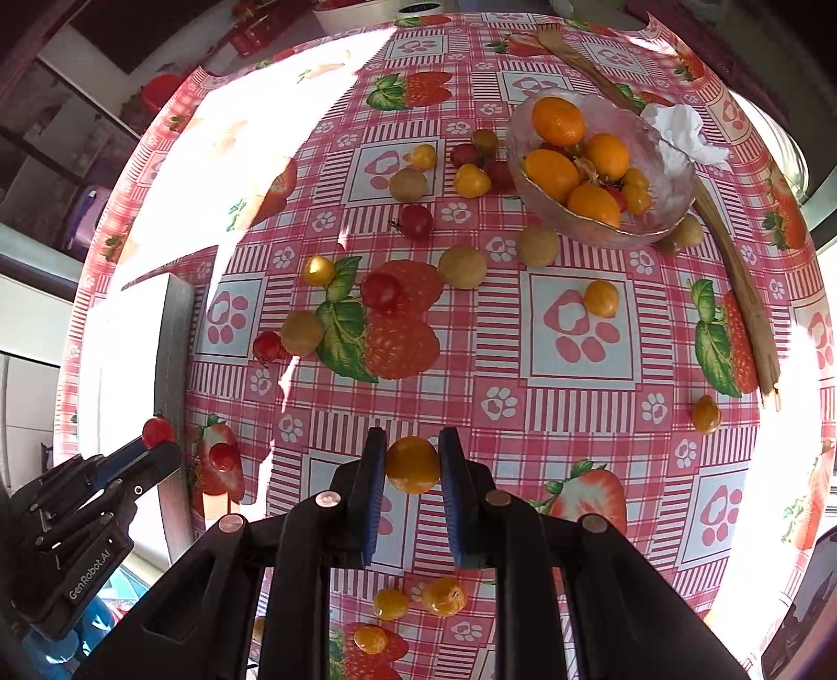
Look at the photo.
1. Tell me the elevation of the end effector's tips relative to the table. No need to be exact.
approximately 47 mm
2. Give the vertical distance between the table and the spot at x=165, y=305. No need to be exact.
approximately 35 mm
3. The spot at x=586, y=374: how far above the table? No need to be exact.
approximately 0 mm
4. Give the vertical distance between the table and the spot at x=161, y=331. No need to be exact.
approximately 34 mm
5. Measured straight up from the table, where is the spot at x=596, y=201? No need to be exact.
approximately 33 mm
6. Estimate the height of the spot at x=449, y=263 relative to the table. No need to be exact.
approximately 18 mm
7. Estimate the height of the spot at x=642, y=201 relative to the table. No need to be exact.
approximately 18 mm
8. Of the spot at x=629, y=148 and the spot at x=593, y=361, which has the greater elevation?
the spot at x=629, y=148
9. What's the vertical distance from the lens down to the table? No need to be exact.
approximately 178 mm
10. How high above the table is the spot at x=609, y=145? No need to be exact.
approximately 33 mm
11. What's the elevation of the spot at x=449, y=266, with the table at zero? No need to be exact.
approximately 17 mm
